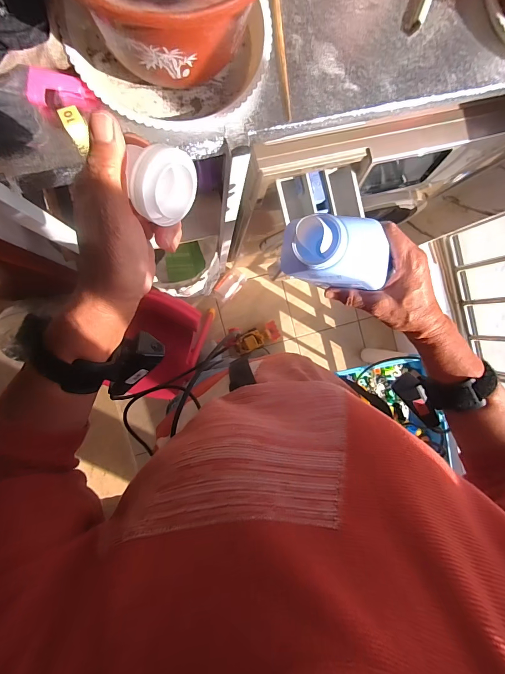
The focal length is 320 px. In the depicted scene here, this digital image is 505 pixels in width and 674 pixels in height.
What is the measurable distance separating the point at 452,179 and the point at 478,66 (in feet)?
1.219

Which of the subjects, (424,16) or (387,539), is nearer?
(387,539)

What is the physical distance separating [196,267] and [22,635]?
1.092 m

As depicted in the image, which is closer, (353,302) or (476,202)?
(353,302)

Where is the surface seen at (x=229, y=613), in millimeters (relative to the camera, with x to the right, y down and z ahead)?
(-12, 141, 162)

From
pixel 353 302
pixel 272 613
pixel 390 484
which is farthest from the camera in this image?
pixel 353 302

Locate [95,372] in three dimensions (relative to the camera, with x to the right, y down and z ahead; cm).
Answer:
(-14.0, 3.2, 28.2)

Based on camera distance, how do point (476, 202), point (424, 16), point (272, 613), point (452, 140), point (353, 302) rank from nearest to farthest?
point (272, 613), point (353, 302), point (424, 16), point (452, 140), point (476, 202)

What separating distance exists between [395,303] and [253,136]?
0.928 ft

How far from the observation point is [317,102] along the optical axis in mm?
418

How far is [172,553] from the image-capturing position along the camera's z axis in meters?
0.189

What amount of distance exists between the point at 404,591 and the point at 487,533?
8.3 cm

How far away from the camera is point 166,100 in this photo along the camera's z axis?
39.2 centimetres

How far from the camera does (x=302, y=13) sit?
1.352 feet

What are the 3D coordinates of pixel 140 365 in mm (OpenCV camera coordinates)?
(-107, 27, 305)

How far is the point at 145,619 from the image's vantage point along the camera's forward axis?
0.165m

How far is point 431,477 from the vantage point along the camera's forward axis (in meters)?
0.231

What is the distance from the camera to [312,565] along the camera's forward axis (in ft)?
0.570

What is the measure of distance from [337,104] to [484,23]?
0.255 m

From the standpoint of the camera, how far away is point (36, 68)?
0.356 meters

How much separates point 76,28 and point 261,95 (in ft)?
0.728

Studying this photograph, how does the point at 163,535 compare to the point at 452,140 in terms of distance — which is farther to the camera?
the point at 452,140

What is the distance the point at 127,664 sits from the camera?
153mm
